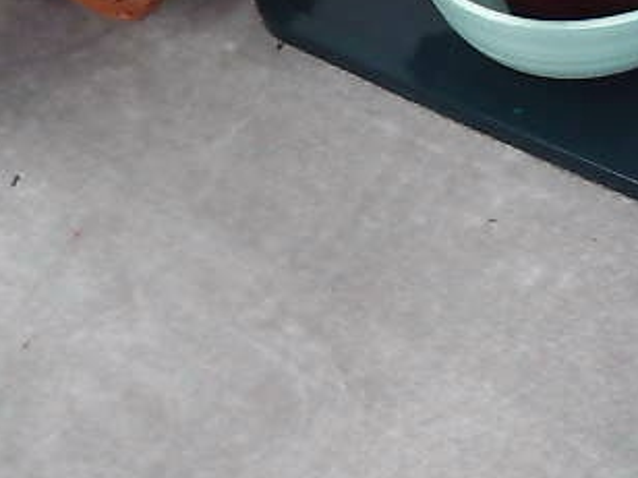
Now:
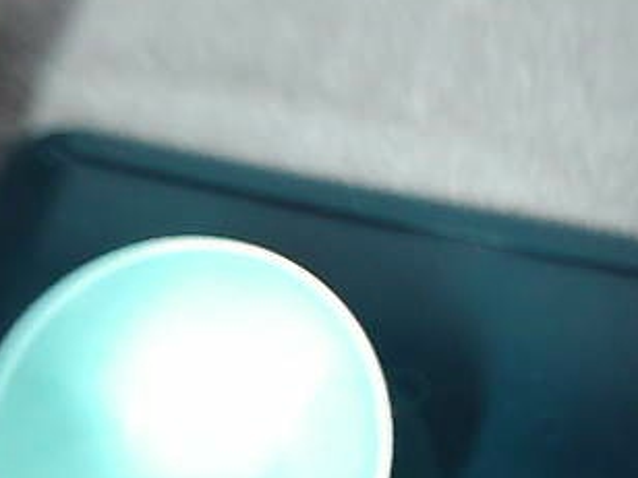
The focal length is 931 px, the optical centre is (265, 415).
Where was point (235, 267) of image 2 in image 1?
out of view
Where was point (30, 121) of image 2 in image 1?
out of view
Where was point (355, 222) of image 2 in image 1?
out of view
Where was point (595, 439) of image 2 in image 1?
out of view
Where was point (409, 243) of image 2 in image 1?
out of view
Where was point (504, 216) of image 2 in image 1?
out of view
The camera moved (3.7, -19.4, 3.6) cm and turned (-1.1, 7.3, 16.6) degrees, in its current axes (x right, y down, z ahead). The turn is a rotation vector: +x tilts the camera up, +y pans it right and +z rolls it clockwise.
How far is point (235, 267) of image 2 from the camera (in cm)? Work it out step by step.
Match in image 1: out of view, so can't triangulate
Estimated depth ~ 27.6 cm
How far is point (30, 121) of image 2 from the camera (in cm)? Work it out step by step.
Match in image 1: out of view, so can't triangulate
Estimated depth ~ 35.7 cm
